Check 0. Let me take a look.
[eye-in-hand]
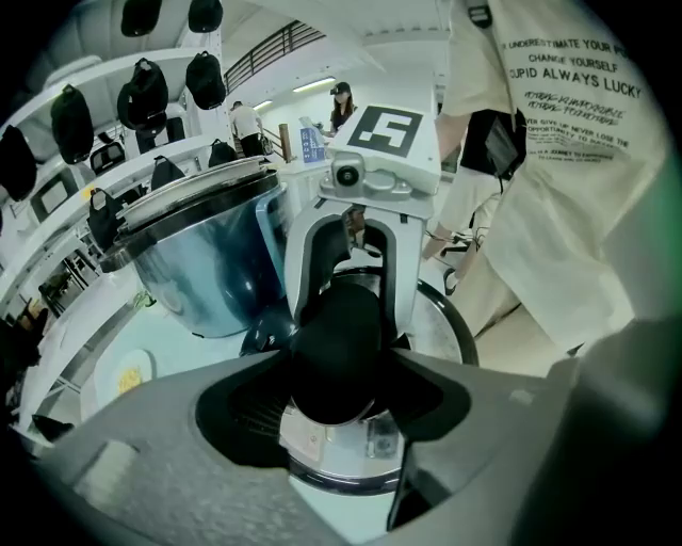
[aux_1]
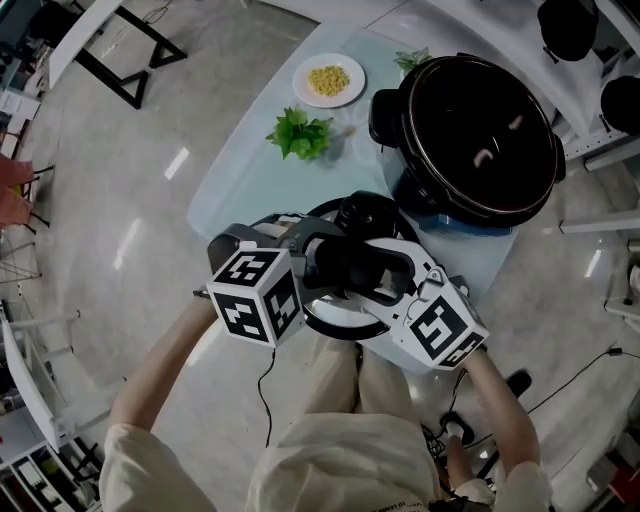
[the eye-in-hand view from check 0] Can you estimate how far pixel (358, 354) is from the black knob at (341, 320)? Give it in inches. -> About 1.0 inches.
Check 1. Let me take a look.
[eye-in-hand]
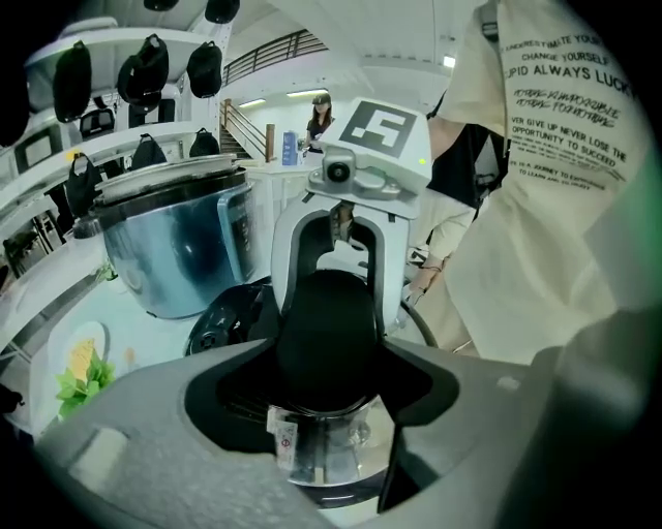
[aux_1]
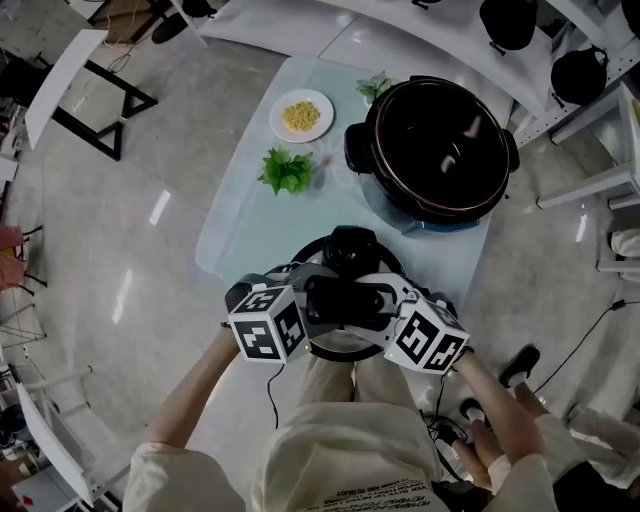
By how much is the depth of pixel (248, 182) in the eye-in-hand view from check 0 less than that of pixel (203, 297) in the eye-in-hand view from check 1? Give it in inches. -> 1.7 inches.
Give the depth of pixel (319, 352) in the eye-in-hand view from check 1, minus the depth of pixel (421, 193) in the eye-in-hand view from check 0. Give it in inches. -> -1.5 inches.
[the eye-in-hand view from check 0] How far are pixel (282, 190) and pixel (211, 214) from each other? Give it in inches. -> About 3.7 inches.
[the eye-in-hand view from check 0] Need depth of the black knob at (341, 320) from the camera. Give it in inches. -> About 4.4 inches.
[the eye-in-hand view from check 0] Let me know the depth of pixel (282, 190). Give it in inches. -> About 7.2 inches.
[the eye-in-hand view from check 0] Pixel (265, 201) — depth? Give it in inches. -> About 6.2 inches.
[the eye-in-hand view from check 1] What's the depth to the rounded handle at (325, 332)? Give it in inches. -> About 3.8 inches.
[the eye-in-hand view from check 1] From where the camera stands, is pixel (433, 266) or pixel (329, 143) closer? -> Pixel (329, 143).
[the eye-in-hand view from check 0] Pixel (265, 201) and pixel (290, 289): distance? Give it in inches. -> About 4.2 inches.
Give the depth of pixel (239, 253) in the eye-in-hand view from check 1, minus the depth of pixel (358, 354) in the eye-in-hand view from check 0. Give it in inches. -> 4.1 inches.
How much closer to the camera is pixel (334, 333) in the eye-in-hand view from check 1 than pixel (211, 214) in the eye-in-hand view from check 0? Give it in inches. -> 0.9 inches.
